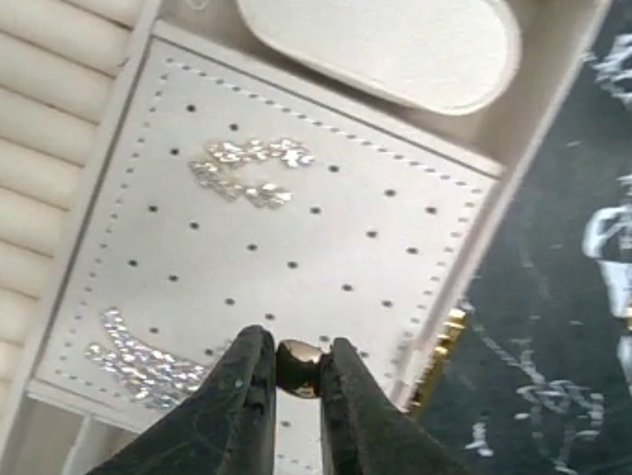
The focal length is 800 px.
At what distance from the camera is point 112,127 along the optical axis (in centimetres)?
20.7

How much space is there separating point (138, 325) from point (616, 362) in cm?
19.9

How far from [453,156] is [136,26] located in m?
0.087

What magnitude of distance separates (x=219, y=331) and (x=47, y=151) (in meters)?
0.067

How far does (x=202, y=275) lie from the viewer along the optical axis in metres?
0.218

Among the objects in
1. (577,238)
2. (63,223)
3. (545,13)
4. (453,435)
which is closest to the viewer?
(545,13)

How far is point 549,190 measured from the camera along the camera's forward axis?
298mm

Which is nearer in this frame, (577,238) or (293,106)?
(293,106)

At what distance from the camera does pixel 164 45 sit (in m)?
0.201

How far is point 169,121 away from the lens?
0.680 feet

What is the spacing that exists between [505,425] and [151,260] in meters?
0.179

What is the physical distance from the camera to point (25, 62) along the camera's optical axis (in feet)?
0.683

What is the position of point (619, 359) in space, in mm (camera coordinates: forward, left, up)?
(321, -122, -49)

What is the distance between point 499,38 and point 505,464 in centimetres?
20.1

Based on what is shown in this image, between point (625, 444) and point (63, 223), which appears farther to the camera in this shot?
point (625, 444)

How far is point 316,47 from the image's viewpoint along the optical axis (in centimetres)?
19.4

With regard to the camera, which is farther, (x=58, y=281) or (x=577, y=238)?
(x=577, y=238)

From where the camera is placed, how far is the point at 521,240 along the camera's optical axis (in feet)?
0.995

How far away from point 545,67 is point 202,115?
8.8 cm

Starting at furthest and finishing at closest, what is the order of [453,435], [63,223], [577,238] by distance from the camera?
[453,435] > [577,238] > [63,223]

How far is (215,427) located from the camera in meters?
0.095

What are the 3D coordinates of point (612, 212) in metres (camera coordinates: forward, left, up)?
(0.302, -0.111, 0.009)

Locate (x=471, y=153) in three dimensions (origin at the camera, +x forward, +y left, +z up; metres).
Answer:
(0.210, -0.041, 0.022)
